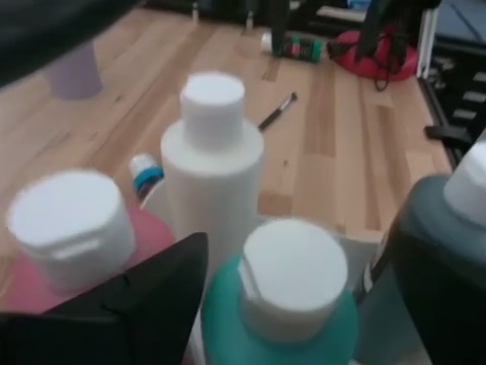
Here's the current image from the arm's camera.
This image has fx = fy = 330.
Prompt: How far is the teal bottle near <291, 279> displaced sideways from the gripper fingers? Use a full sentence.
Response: The horizontal offset in the image from the tool tip to the teal bottle near <291, 279> is 0.7 cm left.

